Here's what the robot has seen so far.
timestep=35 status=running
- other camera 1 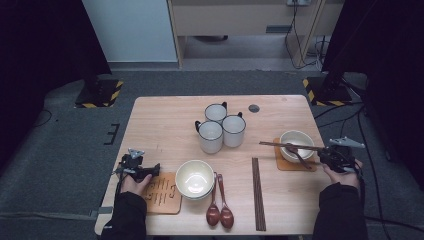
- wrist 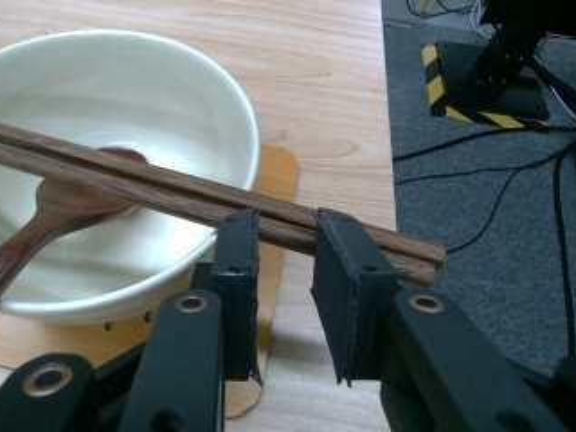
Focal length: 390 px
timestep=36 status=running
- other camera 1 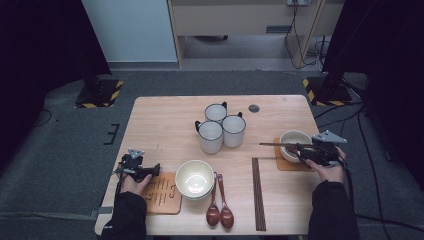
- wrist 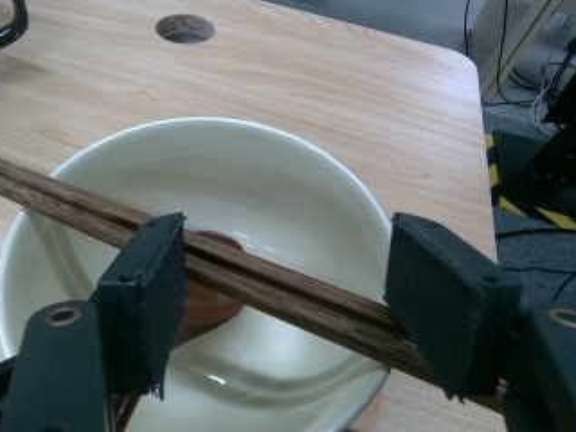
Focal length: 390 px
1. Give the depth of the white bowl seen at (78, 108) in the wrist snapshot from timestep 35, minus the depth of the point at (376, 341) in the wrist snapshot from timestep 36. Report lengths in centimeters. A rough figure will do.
8 cm
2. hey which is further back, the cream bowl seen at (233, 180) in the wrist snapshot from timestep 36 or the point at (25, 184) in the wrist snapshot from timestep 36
the cream bowl seen at (233, 180) in the wrist snapshot from timestep 36
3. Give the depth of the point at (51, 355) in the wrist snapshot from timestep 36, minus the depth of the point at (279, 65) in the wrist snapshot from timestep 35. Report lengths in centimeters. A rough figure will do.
-21 cm
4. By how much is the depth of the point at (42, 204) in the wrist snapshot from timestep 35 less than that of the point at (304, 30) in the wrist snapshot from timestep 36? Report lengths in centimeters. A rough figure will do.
23 cm
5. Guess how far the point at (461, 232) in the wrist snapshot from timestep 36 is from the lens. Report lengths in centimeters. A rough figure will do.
23 cm
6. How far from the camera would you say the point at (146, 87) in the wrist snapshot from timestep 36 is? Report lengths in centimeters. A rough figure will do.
27 cm
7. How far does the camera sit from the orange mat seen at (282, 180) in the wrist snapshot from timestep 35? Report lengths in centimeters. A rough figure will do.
21 cm
